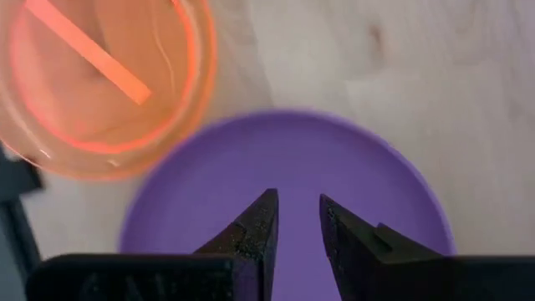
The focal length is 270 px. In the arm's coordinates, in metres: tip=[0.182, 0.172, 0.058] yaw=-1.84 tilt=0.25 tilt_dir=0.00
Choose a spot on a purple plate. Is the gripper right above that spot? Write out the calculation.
Purple plate: pixel (335, 175)
Where the gripper would land: (292, 170)
Offset right in the image: about 0.027 m
Offset up in the image: about -0.003 m
Image right, in the arm's axes = (cos(yaw), sin(yaw)) = (cos(-1.84), sin(-1.84)) = (-0.266, -0.964)
Image up, in the arm's axes = (-sin(yaw), cos(yaw)) = (0.964, -0.266)
Move = offset right * image right + offset up * image up = 0.027 * (-0.266, -0.964) + (-0.003) * (0.964, -0.266) = (-0.010, -0.025) m
Goal = tip + move = (0.182, 0.172) + (-0.010, -0.025) = (0.172, 0.147) m
Length of the move = sqrt((-0.010)^2 + (-0.025)^2) = 0.027 m
Lined up (within 0.02 m)? 0.027 >= 0.02, so no
